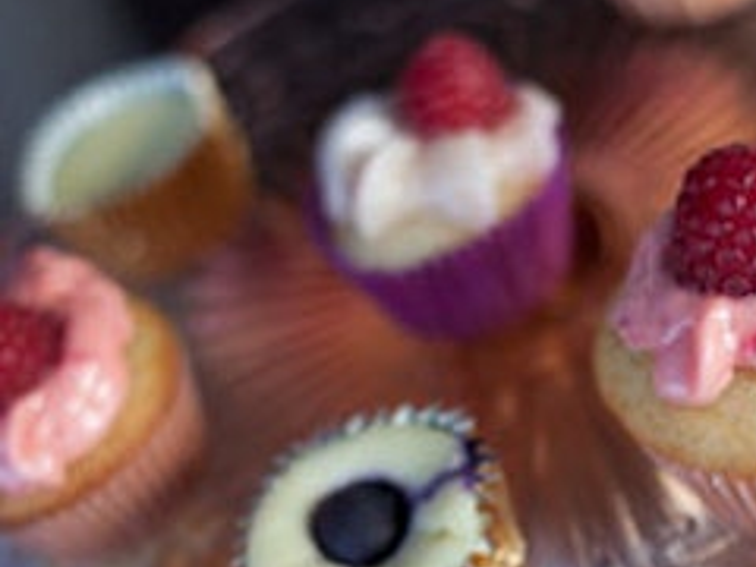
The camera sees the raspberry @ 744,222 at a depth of 38.9 cm.
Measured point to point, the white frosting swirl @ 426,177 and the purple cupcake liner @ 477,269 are 1.8 cm apart.
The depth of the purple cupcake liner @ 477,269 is 43.9 cm.
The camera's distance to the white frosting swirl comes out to 44.8 cm.
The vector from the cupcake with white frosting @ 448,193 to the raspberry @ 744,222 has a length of 6.9 cm.
